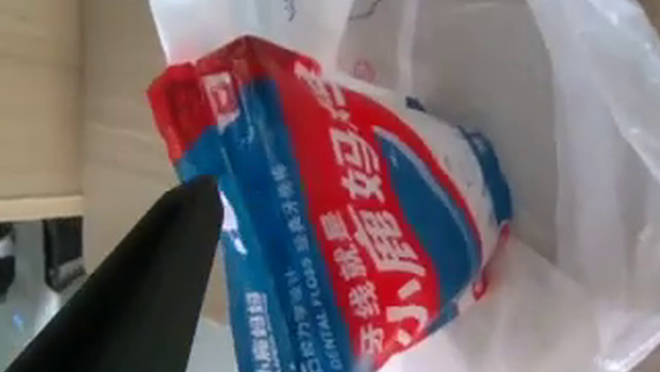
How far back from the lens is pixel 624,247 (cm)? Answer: around 29.1 cm
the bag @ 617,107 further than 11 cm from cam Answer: yes
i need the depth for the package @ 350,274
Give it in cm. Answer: around 26.8 cm
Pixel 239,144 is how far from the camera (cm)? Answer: around 26.8 cm
